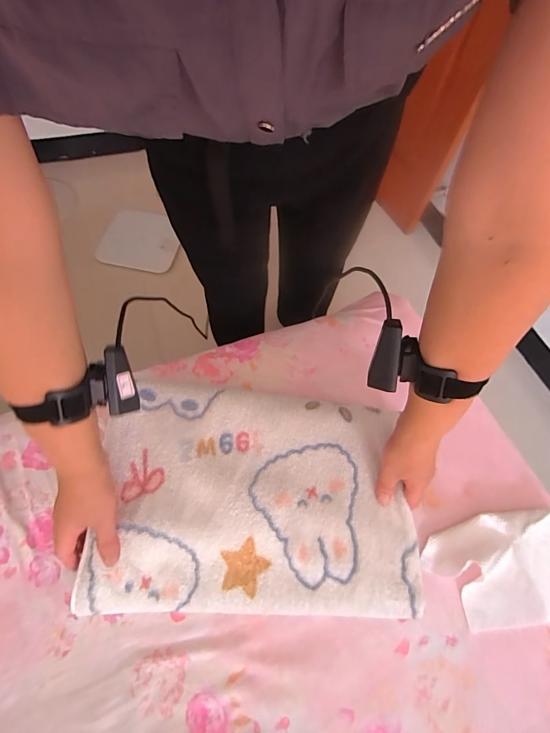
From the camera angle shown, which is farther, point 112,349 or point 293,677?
point 293,677

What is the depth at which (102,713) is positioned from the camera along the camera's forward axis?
372 mm

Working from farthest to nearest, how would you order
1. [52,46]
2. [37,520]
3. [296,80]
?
[37,520]
[296,80]
[52,46]

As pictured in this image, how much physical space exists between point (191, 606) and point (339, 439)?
0.260 m

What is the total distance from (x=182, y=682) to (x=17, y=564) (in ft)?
0.795

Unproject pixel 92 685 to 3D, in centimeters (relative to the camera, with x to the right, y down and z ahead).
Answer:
(-19.9, 34.8, 38.2)

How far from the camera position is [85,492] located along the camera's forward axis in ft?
1.150

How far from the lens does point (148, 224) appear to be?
1252 mm

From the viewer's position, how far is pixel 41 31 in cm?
16.3

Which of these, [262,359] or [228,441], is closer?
[228,441]

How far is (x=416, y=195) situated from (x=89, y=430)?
1.441 m

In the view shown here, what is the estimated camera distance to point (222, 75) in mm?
194

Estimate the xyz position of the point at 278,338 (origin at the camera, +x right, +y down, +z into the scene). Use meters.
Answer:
(0.006, -0.049, 0.606)

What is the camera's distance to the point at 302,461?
448mm

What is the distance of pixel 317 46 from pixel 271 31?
0.025 metres

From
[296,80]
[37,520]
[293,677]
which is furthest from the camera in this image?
[37,520]

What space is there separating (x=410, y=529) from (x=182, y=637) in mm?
295

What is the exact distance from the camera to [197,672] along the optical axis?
39.3 cm

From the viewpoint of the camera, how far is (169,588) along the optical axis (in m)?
0.402

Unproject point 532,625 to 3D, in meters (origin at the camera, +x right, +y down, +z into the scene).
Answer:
(0.307, 0.309, 0.418)

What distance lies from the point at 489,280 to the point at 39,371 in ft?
1.165

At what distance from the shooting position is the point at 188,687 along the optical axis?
38.6 centimetres

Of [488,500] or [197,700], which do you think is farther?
[488,500]
